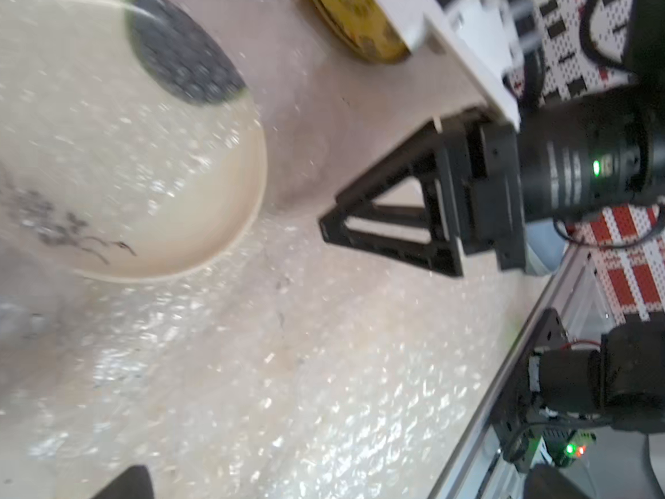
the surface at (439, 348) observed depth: 0.34 meters.
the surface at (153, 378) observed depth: 0.19 meters.
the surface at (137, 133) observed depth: 0.21 meters.
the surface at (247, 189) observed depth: 0.25 meters.
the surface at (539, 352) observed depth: 0.42 meters.
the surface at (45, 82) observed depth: 0.19 meters.
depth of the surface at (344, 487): 0.25 meters.
